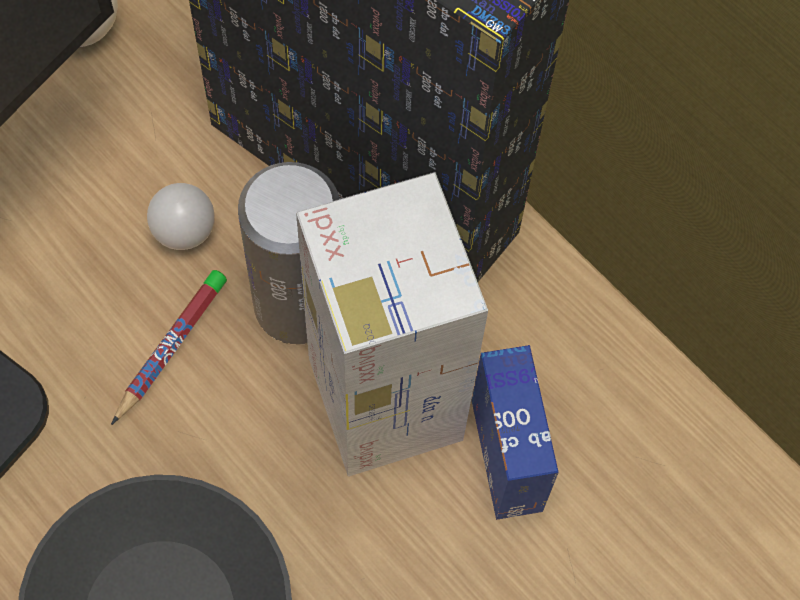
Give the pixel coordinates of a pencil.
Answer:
(171, 342)

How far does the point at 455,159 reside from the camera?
77.3 centimetres

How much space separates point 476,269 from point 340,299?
204 mm

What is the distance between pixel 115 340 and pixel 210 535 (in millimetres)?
134

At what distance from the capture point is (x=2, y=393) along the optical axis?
0.878 m

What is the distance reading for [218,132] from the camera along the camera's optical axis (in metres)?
0.960

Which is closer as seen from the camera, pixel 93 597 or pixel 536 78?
pixel 536 78

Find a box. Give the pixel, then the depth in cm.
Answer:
(390, 321), 70.2 cm

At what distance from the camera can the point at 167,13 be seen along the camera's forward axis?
0.993 meters

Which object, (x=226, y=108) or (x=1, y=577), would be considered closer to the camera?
(x=1, y=577)

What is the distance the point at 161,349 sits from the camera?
35.08 inches

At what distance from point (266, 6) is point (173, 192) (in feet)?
0.529

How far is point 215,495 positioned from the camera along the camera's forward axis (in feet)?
2.768

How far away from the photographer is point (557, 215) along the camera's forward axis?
1741 mm

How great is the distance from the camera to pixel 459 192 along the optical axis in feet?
2.623

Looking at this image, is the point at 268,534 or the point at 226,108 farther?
the point at 226,108

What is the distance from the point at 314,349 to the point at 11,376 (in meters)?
0.180

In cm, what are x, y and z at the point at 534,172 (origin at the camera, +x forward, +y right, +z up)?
(171.5, 15.0, 14.2)

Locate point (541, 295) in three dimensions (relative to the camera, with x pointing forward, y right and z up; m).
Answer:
(0.921, 0.085, 0.003)
